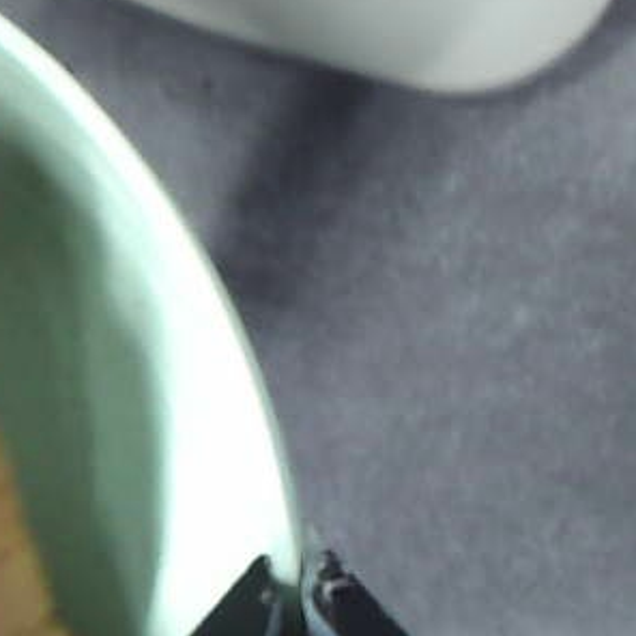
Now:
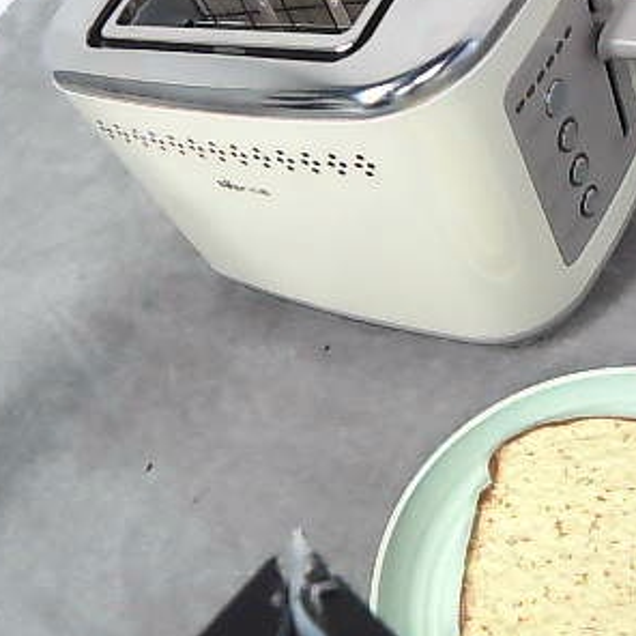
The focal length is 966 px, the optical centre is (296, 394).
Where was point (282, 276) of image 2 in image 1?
out of view
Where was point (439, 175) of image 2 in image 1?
out of view
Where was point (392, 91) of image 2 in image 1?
out of view
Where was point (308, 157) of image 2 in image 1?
out of view
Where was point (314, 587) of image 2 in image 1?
on the gripper
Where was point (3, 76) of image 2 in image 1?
out of view
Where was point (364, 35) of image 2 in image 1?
out of view
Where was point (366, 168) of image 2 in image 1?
out of view
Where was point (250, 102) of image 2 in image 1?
out of view
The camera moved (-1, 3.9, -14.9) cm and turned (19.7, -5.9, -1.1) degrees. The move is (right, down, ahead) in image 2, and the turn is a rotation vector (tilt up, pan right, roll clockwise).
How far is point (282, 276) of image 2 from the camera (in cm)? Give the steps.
Same point in image 1: out of view, so can't triangulate
Estimated depth ≈ 52.2 cm
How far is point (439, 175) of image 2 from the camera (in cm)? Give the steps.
Same point in image 1: out of view, so can't triangulate
Estimated depth ≈ 37.8 cm
